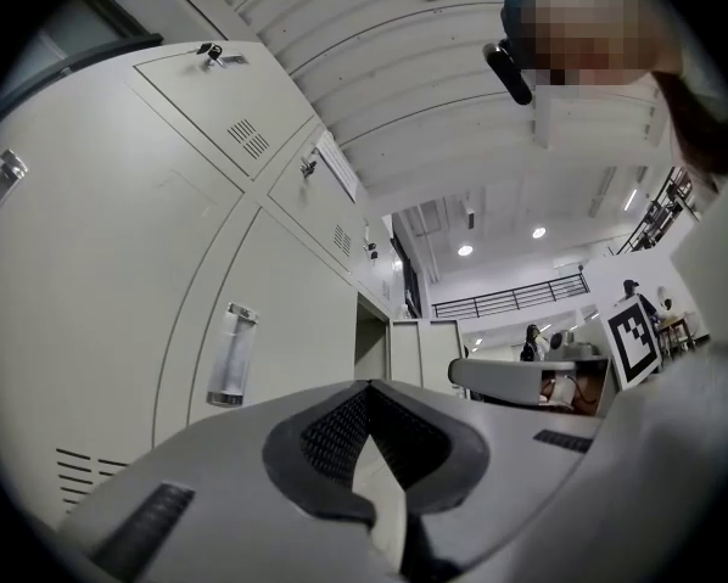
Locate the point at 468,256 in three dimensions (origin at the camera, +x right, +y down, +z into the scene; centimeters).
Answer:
(369.2, -124.9, 591.5)

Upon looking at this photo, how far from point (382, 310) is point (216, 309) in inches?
19.24

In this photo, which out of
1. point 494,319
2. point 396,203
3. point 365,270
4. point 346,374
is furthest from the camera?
point 494,319

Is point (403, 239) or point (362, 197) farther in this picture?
point (403, 239)

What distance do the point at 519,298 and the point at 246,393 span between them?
285.42 inches

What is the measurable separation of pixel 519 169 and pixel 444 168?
2.352 feet

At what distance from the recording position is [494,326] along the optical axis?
5.19 m

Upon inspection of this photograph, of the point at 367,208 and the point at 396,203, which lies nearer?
the point at 367,208

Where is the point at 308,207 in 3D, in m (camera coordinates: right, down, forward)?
(-0.112, -0.169, 0.342)

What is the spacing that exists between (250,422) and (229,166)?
294mm

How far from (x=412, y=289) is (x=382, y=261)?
185.93 inches

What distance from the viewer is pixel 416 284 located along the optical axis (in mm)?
6047

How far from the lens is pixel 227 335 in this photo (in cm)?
16.9

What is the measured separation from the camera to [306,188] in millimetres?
343

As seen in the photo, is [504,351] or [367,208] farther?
[504,351]

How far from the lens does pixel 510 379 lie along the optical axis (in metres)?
0.10

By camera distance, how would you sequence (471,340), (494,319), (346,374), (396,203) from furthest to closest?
1. (471,340)
2. (494,319)
3. (396,203)
4. (346,374)

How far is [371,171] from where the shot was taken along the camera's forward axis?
1.57 metres

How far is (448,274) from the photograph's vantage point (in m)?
6.80

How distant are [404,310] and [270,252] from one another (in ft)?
2.44

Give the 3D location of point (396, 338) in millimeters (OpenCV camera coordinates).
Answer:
(114, 170, 636)

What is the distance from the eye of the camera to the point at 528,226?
4.48 metres

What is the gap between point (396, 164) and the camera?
1.49 m
